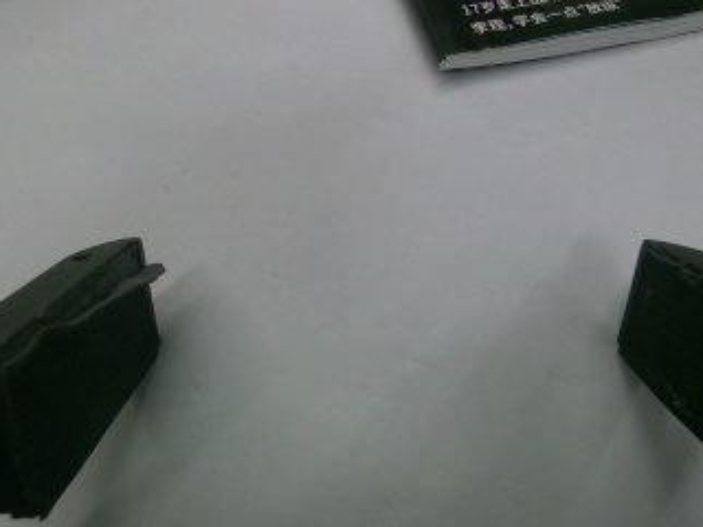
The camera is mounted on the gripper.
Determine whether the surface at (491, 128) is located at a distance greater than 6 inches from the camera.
no
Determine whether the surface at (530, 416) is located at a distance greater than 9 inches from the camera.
no
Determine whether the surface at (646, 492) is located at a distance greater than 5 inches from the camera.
no
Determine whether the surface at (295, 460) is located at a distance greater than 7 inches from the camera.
no
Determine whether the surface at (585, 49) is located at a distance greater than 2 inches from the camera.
yes
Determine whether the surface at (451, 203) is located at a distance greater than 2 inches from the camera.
yes
